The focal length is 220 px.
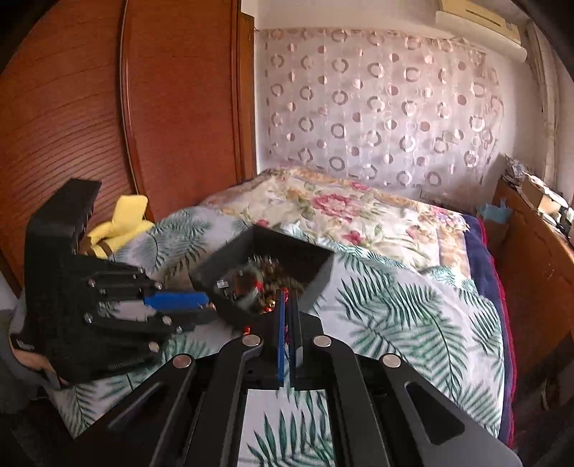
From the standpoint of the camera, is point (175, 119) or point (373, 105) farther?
point (373, 105)

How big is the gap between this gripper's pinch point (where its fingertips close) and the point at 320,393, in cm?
12.4

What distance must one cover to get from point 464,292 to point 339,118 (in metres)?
1.915

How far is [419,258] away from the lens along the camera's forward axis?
2.479ft

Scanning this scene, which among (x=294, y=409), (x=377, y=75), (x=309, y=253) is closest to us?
(x=294, y=409)

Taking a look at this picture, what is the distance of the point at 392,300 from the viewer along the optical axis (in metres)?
0.266

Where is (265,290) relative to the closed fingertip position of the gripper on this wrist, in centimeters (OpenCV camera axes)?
(-2.6, 2.0, 12.4)

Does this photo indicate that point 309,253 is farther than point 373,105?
No

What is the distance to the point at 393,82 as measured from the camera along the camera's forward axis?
132.1 centimetres

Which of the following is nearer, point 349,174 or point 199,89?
point 199,89

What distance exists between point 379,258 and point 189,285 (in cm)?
65.9

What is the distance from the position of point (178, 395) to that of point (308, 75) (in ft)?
7.347

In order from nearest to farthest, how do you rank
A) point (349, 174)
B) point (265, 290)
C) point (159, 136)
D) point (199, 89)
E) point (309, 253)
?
point (265, 290)
point (309, 253)
point (159, 136)
point (199, 89)
point (349, 174)

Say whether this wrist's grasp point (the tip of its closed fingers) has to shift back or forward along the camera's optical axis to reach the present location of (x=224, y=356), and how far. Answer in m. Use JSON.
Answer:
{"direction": "back", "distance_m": 0.061}

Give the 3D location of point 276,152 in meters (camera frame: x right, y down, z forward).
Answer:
(-0.101, -0.950, 2.219)

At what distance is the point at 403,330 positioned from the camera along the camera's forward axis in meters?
0.226

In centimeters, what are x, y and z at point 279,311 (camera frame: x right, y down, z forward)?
(-0.3, 3.2, 9.9)

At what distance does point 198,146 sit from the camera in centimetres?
102.3

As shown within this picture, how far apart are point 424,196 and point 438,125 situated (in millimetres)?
681

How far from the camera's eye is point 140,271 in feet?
0.561

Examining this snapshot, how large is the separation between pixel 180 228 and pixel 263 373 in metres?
0.418

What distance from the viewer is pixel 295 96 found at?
179.0 centimetres

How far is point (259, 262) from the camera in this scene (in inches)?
12.50

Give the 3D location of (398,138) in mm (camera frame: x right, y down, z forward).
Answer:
(971, -901, 1583)

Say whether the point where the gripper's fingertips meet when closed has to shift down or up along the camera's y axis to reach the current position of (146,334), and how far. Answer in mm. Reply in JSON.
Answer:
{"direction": "down", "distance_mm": 27}

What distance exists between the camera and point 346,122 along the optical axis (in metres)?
1.733

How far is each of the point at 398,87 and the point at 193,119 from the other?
5.275 ft
